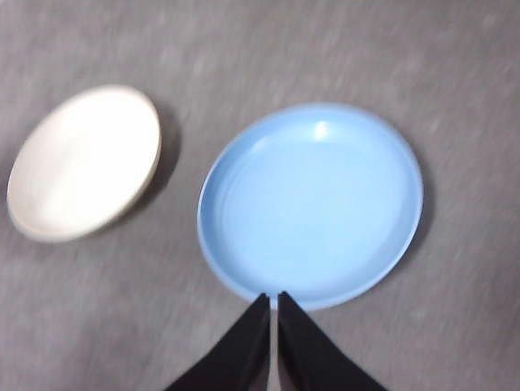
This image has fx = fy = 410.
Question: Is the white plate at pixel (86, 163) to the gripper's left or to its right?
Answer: Left.

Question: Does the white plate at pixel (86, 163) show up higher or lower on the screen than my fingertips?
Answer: Higher.

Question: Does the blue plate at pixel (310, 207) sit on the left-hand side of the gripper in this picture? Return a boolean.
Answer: False

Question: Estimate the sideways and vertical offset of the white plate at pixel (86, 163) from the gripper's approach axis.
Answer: Left: 9 in, down: 2 in.

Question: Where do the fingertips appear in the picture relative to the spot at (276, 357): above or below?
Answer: Above.

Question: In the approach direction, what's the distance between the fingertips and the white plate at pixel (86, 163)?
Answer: 15 in.

